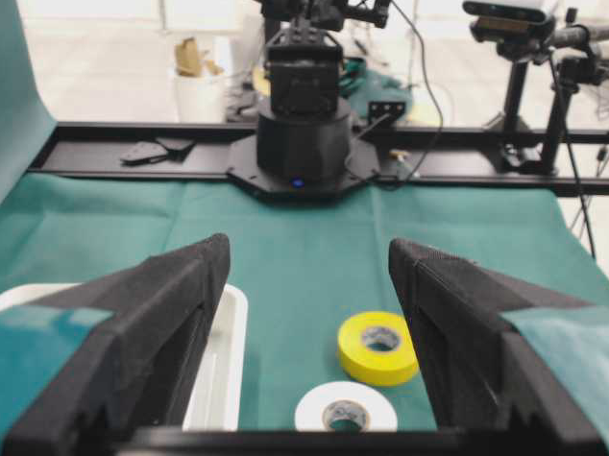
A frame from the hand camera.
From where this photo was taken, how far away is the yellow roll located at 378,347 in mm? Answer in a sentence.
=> From where the picture was taken, the yellow roll located at 378,347 is about 553mm away.
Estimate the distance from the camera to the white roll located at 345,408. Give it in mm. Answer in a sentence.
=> The photo places the white roll located at 345,408 at a depth of 477mm.
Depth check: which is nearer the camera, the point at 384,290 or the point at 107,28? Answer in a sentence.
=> Looking at the point at 384,290 and the point at 107,28, the camera sits closer to the point at 384,290.
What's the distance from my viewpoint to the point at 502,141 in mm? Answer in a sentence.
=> The camera is separated from the point at 502,141 by 970mm.
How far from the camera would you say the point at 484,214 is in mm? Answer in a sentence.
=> The range from the camera to the point at 484,214 is 782mm.
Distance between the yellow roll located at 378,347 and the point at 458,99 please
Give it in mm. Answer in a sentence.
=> The actual distance between the yellow roll located at 378,347 and the point at 458,99 is close to 3129mm.
